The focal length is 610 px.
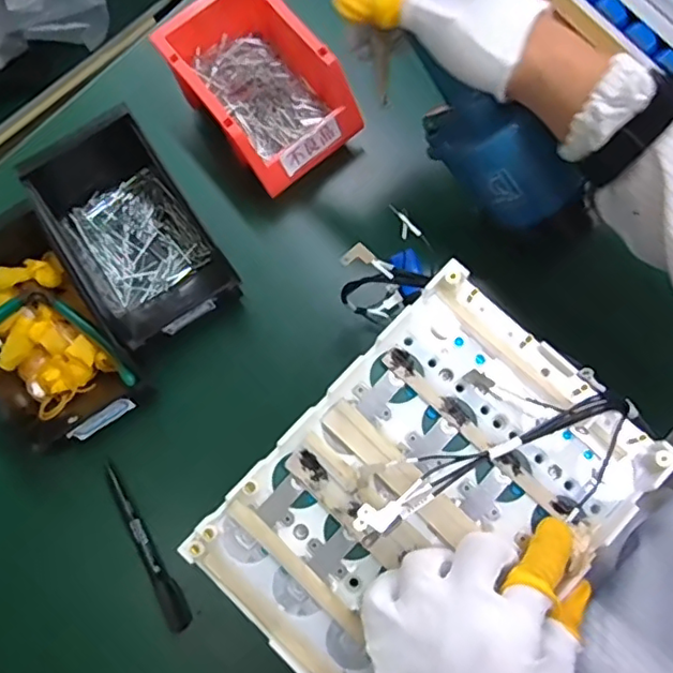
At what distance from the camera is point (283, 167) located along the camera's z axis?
53.6 cm

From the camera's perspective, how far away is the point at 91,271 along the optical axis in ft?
1.81

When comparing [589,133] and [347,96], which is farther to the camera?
[347,96]

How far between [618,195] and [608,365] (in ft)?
1.49

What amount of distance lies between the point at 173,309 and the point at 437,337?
0.28 m

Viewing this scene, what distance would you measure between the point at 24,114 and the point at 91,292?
1.12 m

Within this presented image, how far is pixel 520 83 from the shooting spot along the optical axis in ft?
1.26

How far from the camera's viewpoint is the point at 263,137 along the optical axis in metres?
0.55

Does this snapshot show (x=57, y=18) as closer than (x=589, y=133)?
No

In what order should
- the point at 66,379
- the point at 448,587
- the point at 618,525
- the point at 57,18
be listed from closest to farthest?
1. the point at 448,587
2. the point at 618,525
3. the point at 66,379
4. the point at 57,18

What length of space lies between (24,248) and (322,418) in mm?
338

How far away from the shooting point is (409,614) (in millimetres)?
292

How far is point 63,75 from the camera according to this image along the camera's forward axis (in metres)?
1.35

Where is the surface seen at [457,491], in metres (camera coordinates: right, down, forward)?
(0.071, 0.091, 0.352)

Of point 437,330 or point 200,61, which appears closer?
point 437,330

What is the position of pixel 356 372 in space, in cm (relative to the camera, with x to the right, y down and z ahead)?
(1.2, 2.2, 36.5)

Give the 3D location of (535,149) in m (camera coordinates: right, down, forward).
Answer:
(0.137, -0.128, 0.425)

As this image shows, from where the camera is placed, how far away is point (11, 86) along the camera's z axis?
1.35m

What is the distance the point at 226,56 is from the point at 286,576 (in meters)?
0.44

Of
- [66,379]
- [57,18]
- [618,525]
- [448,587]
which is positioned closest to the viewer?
[448,587]

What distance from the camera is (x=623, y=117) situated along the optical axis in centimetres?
35.5

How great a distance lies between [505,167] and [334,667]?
34.9cm

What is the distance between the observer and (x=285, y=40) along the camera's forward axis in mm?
551
